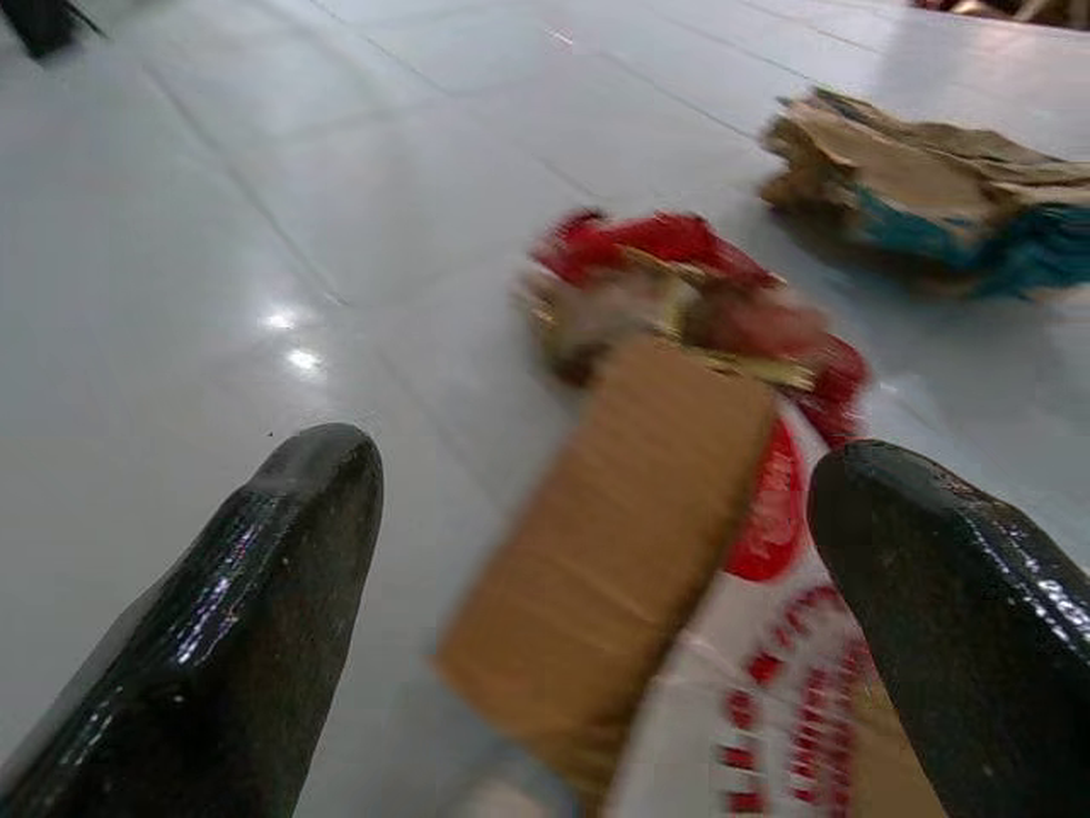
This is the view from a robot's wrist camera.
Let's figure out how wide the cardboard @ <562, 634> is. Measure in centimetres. Close to 3.4 centimetres.
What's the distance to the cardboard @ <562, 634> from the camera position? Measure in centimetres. The camera is 11.4 centimetres from the cardboard @ <562, 634>.
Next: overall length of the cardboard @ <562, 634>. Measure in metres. That's around 0.076 metres.
